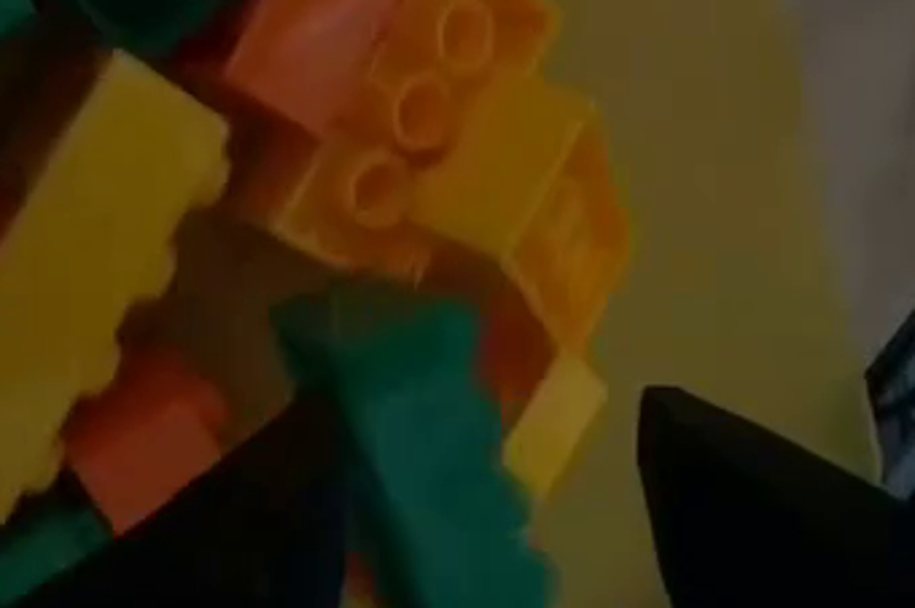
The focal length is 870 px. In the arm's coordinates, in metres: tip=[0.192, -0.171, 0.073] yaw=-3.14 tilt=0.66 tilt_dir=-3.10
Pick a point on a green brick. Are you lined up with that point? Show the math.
Green brick: pixel (429, 461)
Spot straight below the gripper: (425, 377)
Error right in the image: about -0.002 m
Error up in the image: about -0.012 m
Image right, in the arm's axes = (cos(yaw), sin(yaw)) = (cos(-3.14), sin(-3.14)) = (-1.000, -0.002)
Image up, in the arm's axes = (-sin(yaw), cos(yaw)) = (0.002, -1.000)
Move = error right * image right + error up * image up = -0.002 * (-1.000, -0.002) + (-0.012) * (0.002, -1.000) = (0.002, 0.012) m
New position = tip + move = (0.192, -0.171) + (0.002, 0.012) = (0.194, -0.159) m
Distance to move = sqrt(0.002^2 + 0.012^2) = 0.012 m
Lined up (within 0.02 m)? 0.012 < 0.02, so yes
